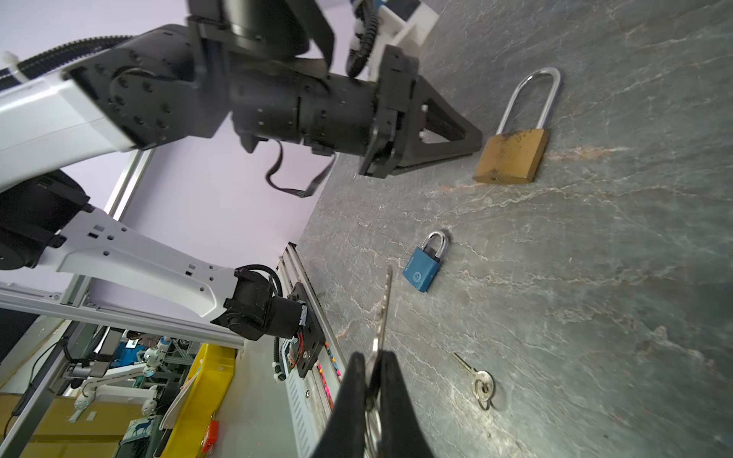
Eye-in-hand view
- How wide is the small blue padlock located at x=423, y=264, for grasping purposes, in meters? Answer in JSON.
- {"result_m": 0.03}
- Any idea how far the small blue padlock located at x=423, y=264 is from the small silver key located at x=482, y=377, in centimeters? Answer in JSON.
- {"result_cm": 11}
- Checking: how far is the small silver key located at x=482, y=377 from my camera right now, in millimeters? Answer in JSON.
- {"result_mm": 198}
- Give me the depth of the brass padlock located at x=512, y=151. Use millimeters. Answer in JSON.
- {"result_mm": 237}
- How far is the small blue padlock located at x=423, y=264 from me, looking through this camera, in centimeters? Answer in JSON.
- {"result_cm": 27}
